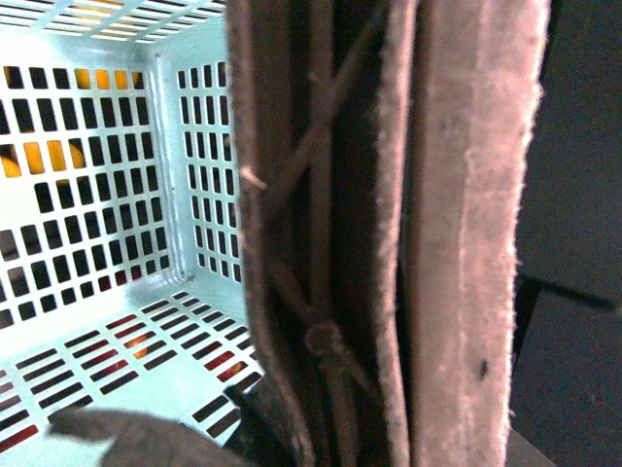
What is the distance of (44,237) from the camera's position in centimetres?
28.1

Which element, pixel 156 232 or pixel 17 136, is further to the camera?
pixel 156 232

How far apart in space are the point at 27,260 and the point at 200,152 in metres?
0.152

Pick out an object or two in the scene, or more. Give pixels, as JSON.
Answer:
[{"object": "brownish handles", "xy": [466, 244]}]

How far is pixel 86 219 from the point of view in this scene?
303 mm

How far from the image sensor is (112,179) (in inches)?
12.07

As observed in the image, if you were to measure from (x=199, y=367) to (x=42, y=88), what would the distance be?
0.221 metres

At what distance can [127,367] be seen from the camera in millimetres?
274

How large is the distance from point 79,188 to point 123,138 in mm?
51

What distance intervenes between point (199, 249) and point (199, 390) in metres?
0.142

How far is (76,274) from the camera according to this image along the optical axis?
30.6 cm

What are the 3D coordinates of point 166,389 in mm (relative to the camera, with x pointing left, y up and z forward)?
(96, -100, 257)

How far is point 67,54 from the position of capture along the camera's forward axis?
0.869 ft

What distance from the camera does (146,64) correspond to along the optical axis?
303 millimetres

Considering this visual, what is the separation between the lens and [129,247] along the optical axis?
13.11 inches

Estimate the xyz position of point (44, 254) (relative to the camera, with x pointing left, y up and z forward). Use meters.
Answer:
(0.197, -0.011, 0.285)
